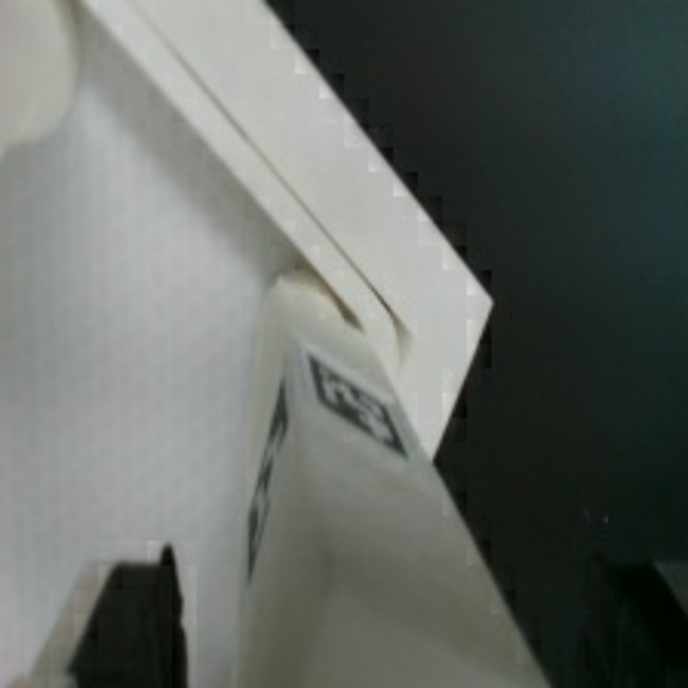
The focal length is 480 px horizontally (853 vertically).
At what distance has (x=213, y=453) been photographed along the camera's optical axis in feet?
0.59

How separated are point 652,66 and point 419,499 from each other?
172mm

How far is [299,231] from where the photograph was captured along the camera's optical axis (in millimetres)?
148

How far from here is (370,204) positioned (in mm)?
150

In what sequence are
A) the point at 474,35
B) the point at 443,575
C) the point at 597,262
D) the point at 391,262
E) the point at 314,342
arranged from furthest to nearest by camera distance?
the point at 597,262, the point at 474,35, the point at 391,262, the point at 314,342, the point at 443,575

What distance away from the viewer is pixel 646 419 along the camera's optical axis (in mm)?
216

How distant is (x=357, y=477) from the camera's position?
0.252 feet

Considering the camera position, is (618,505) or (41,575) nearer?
(41,575)

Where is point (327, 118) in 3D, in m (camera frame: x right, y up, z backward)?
(-0.007, 0.037, -0.144)

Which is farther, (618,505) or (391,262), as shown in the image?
(618,505)

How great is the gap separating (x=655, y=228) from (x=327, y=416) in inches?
7.01

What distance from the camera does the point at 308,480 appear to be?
69 millimetres

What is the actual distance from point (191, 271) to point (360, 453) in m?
0.10

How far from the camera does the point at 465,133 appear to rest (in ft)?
0.60

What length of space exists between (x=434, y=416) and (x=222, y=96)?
3.46 inches

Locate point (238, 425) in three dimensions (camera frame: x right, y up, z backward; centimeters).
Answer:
(-4.1, -1.8, -17.9)

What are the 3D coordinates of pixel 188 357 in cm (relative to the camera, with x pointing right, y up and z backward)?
(-5.7, -0.4, -17.3)

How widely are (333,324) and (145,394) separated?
0.241 feet

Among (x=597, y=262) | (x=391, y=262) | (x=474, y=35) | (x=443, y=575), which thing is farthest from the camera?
(x=597, y=262)

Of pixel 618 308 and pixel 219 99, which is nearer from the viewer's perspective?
pixel 219 99

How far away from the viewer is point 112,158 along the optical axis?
0.16 metres

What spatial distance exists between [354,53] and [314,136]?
37 mm

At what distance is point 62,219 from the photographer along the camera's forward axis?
159 millimetres
